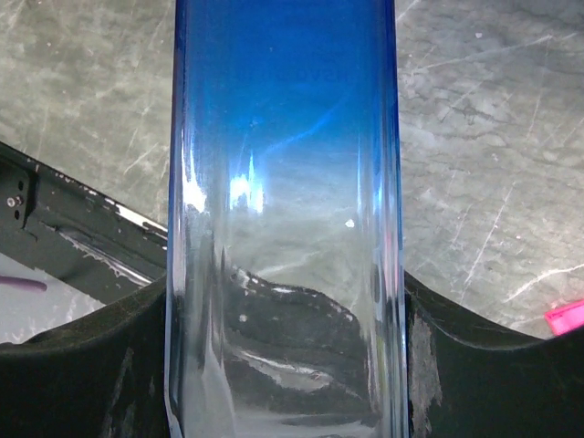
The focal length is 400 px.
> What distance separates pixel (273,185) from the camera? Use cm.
9.7 cm
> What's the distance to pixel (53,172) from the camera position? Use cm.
42.3 cm
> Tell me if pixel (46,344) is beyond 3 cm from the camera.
Yes
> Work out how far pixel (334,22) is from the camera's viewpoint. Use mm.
100 mm
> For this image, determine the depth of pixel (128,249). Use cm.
41.5 cm
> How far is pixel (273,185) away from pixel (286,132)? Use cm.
1.4 cm
